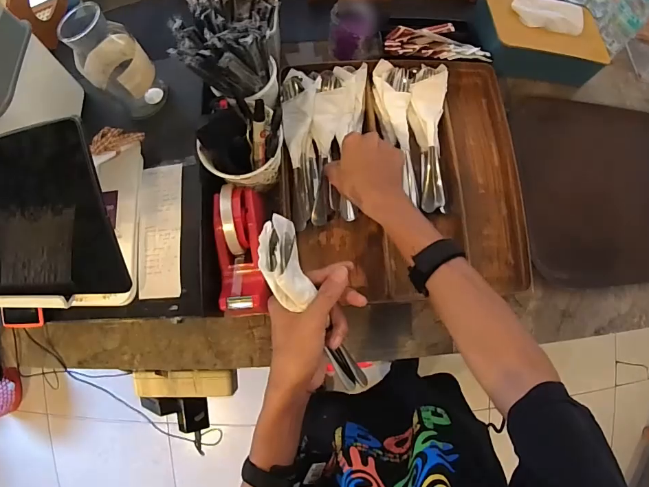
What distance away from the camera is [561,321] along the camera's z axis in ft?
1.821

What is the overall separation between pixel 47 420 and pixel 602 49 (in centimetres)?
223.5

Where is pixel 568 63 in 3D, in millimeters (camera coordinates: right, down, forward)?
(414, -318, 589)

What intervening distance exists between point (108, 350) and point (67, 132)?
1.384ft

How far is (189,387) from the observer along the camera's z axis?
57.6cm

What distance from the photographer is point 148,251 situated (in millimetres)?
488

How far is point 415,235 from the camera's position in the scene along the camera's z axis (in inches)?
16.42

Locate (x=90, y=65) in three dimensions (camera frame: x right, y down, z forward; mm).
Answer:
(-270, -218, 411)

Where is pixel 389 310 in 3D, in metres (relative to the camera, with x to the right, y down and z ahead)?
(0.089, 0.090, 0.567)

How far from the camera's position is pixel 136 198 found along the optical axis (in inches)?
19.28

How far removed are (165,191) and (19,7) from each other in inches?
20.08

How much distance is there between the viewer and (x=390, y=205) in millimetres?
450

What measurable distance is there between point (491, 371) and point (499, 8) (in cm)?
53.4

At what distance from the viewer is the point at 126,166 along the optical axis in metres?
0.484

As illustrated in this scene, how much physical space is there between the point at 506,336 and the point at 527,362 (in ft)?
0.099

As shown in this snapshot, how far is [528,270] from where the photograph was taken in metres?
0.540

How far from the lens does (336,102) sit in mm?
569

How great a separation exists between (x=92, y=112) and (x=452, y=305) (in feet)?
1.797
